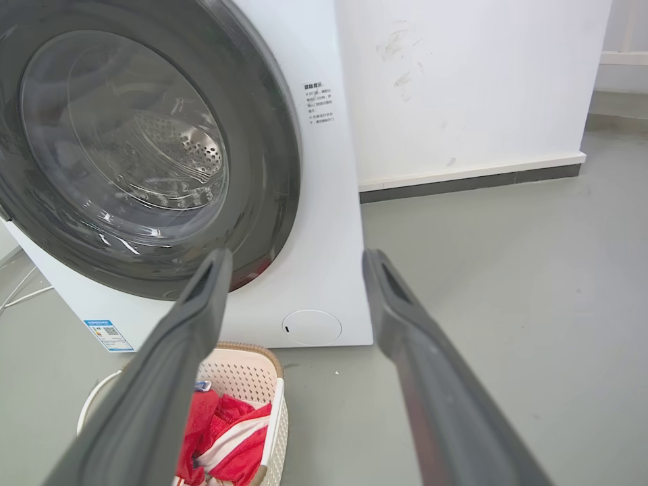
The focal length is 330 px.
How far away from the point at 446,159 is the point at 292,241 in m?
0.738

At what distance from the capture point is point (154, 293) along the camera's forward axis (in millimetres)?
542

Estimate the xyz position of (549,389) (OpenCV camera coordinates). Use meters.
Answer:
(0.380, 0.248, 0.593)

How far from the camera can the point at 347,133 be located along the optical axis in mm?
412

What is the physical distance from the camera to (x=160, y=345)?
7.3 centimetres

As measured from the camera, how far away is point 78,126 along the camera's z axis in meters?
0.451

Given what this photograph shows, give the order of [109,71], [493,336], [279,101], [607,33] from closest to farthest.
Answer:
1. [279,101]
2. [109,71]
3. [493,336]
4. [607,33]

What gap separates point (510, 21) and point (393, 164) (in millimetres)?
451

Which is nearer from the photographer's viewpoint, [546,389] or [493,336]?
[546,389]

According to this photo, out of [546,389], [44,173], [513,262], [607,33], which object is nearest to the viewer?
[44,173]

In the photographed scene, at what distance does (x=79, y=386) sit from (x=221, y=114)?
74.3 cm

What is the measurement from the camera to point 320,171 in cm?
44.3

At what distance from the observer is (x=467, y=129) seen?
1010mm

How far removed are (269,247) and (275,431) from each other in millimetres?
246

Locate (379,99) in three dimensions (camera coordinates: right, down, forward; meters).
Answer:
(0.155, -0.409, 0.961)

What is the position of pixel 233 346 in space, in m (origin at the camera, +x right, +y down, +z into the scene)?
(-0.159, 0.179, 0.564)

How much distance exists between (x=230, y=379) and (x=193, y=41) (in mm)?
542

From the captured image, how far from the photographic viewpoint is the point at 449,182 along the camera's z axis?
1.107 meters

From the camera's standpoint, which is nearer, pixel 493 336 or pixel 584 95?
pixel 493 336

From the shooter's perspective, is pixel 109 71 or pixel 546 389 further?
pixel 546 389

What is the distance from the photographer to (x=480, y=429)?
0.206 feet

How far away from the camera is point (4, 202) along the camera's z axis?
448 millimetres

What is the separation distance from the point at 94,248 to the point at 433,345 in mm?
589
